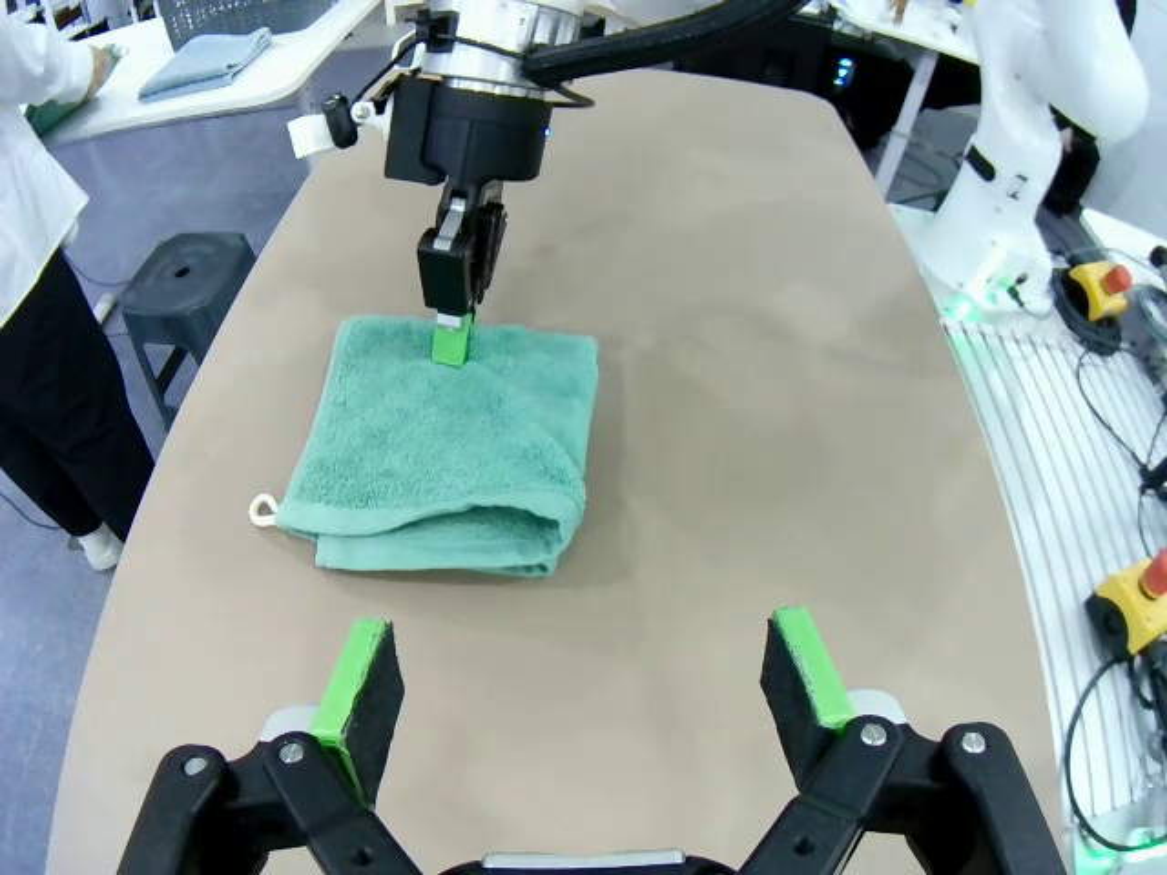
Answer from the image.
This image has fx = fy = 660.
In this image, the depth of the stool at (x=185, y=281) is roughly 117.0 centimeters.
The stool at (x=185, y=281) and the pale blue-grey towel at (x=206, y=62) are 54.0 centimeters apart.
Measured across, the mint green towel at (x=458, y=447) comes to 17.6 centimeters.
